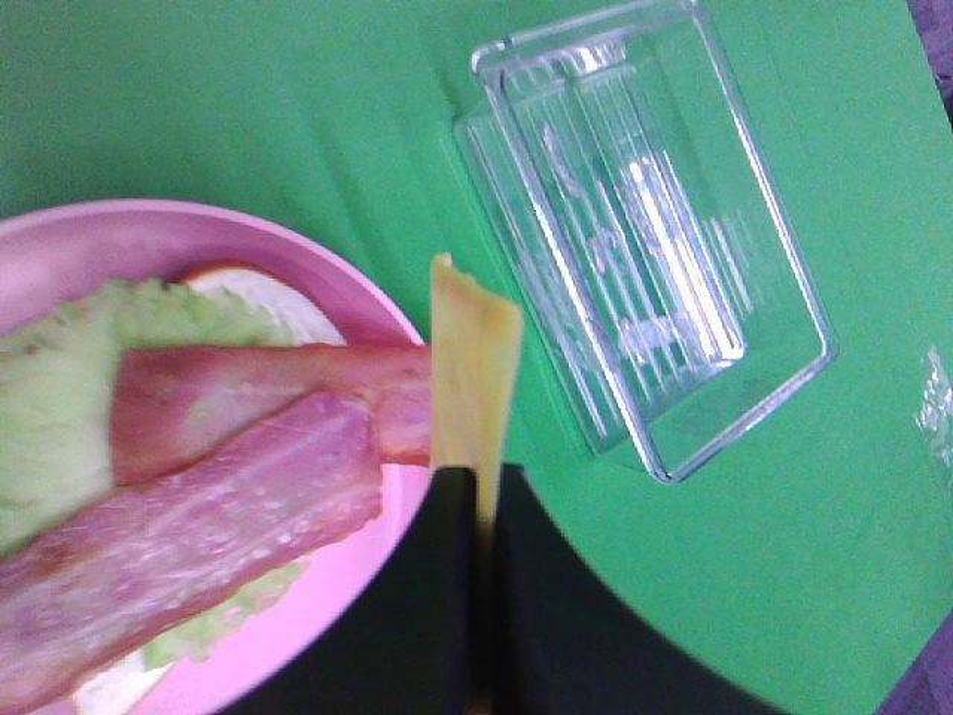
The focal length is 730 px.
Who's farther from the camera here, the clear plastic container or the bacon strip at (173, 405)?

clear plastic container

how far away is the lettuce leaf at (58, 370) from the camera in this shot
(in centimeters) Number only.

21.6

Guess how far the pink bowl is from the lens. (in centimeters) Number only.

22.9

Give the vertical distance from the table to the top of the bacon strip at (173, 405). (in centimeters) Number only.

3.8

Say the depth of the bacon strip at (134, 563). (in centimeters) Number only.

21.7

